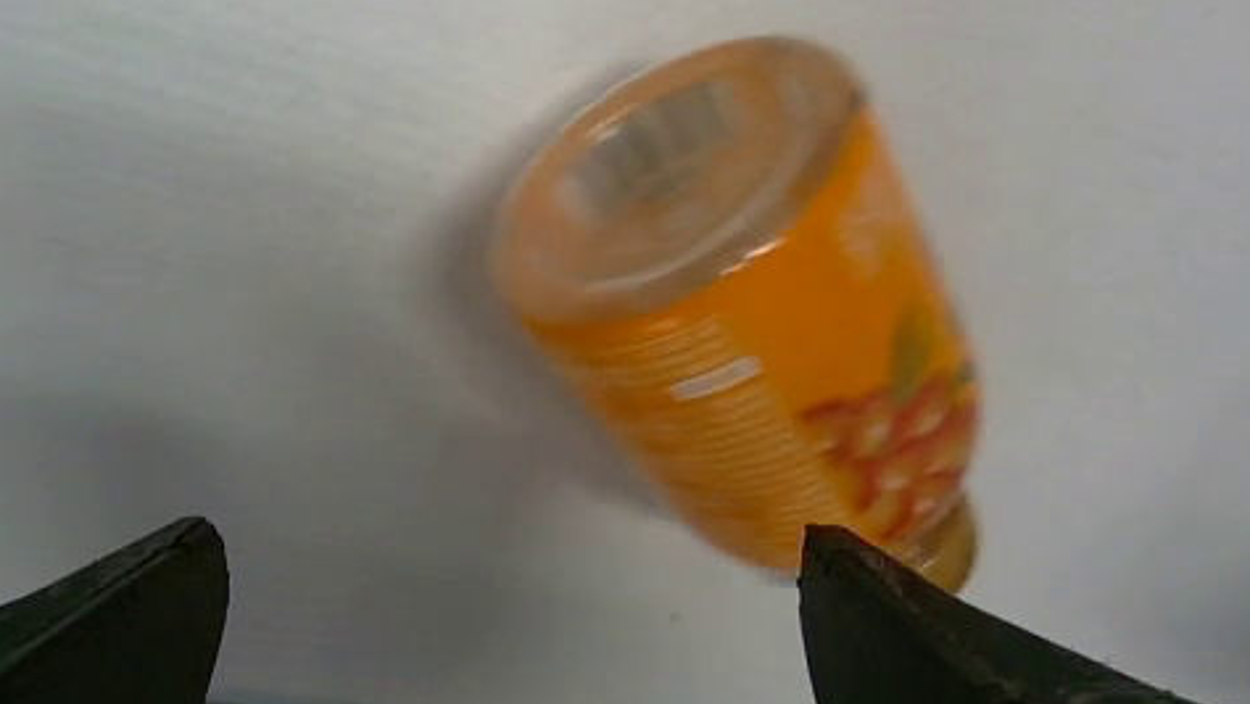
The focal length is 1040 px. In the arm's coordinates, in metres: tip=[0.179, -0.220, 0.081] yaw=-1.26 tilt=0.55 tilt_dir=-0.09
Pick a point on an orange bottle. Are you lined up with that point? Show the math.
Orange bottle: at (713, 254)
Where the gripper would land: (440, 385)
Offset right in the picture ≈ 0.029 m
Offset up in the picture ≈ 0.040 m
Picture right, in the arm's axes = (cos(yaw), sin(yaw)) = (cos(-1.26), sin(-1.26)) = (0.306, -0.952)
Picture up, in the arm's axes = (-sin(yaw), cos(yaw)) = (0.952, 0.306)
Move = offset right × picture right + offset up × picture up = 0.029 × (0.306, -0.952) + 0.040 × (0.952, 0.306) = (0.047, -0.015) m
Goal = tip + move = (0.179, -0.220) + (0.047, -0.015) = (0.226, -0.235) m
Length of the move = √(0.047² + (-0.015)²) = 0.049 m
Lined up (within 0.02 m)? 0.049 ≥ 0.02, so no
